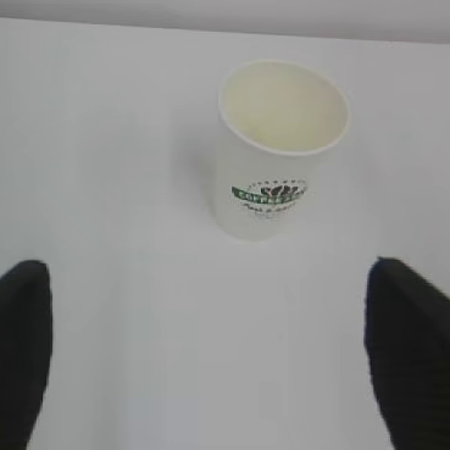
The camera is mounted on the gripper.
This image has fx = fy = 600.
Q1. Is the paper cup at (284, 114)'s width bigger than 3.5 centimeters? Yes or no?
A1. Yes.

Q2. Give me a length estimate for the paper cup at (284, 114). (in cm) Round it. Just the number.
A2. 12

